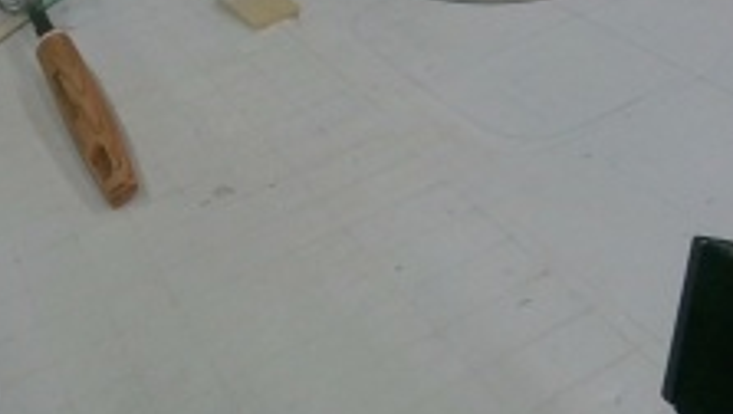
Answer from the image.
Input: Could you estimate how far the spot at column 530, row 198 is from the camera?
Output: Roughly 0.289 metres from the viewpoint.
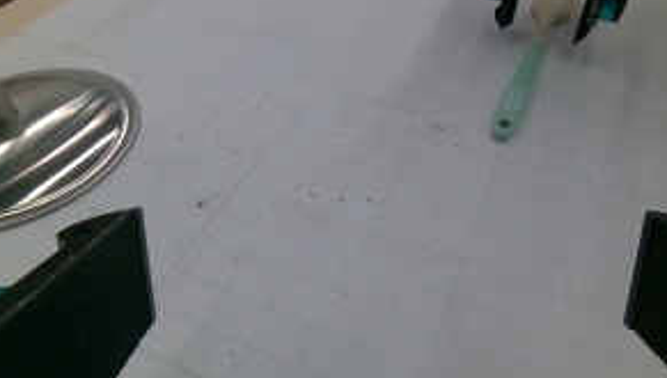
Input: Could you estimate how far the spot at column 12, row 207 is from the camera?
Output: Roughly 0.261 metres from the viewpoint.
